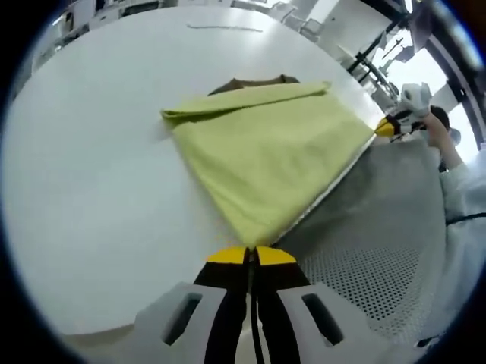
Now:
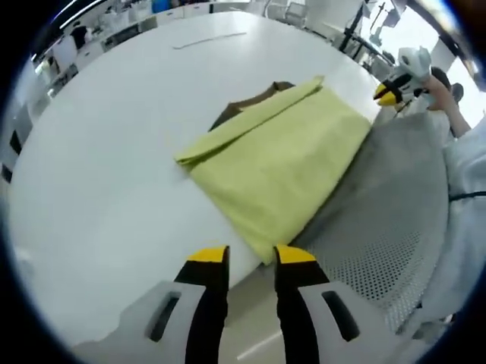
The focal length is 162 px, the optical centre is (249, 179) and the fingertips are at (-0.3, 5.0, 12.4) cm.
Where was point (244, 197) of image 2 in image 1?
[230, 169]
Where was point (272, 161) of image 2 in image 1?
[267, 142]
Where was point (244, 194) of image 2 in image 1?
[230, 165]
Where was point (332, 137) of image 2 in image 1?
[332, 136]
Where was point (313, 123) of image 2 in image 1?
[314, 120]
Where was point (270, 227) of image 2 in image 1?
[258, 208]
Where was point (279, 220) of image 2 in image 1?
[268, 202]
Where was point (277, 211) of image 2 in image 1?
[268, 195]
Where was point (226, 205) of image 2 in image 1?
[209, 173]
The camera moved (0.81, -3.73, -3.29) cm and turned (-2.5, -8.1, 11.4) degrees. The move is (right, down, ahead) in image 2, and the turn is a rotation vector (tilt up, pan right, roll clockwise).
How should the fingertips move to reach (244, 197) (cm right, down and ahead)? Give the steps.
Match in image 1: (230, 169)
Lens distortion: small
Without the rotation = (230, 169) rotated by (2.5, 8.1, -11.4) degrees = (251, 164)
Shift in y = 164 - 197 = -33 px
Pixels from centre = 164 - 179 = -15 px
Depth = (focal length * move down - pixels from centre * move ahead) / shift = (162 * (-3.73) - (-15) * (-3.29)) / (-33) = (-604.26 - 49.35) / (-33) = -653.61 / (-33) = 19.8 cm
Right of the camera = (x - centre x) * depth / focal length = (244 - 249) * 19.8 / 162 = -0.6 cm
Down from the camera = (y - centre y) * depth / focal length = (197 - 179) * 19.8 / 162 = 2.2 cm
From the fingertips = (right, down, depth) - fingertips = (-0.6, 2.2, 19.8) - (-0.3, 5.0, 12.4) = (-0.3, -2.8, 7.4) cm
Between the fingers? no
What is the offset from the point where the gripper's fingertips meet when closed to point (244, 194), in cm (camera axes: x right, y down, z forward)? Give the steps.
Match in image 1: (230, 165)
Lens distortion: small
Without the rotation = (230, 165) rotated by (2.5, 8.1, -11.4) degrees = (250, 160)
Shift in y = 160 - 194 = -34 px
Pixels from centre = 160 - 179 = -19 px
Depth = (focal length * move down - pixels from centre * move ahead) / shift = (162 * (-3.73) - (-19) * (-3.29)) / (-34) = (-604.26 - 62.51) / (-34) = -666.77 / (-34) = 19.6 cm
Right of the camera = (x - centre x) * depth / focal length = (244 - 249) * 19.6 / 162 = -0.6 cm
Down from the camera = (y - centre y) * depth / focal length = (194 - 179) * 19.6 / 162 = 1.8 cm
From the fingertips = (right, down, depth) - fingertips = (-0.6, 1.8, 19.6) - (-0.3, 5.0, 12.4) = (-0.3, -3.2, 7.2) cm
Between the fingers? no
